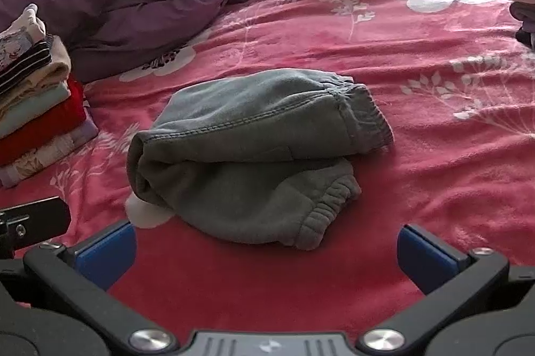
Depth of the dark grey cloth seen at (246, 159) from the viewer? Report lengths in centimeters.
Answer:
It's about 39.0 centimeters away.
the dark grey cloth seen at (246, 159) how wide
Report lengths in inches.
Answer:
Approximately 8.9 inches.
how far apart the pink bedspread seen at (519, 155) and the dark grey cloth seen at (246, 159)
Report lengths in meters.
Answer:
Close to 0.273 meters.
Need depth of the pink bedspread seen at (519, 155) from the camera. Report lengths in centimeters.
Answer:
It's about 32.9 centimeters away.
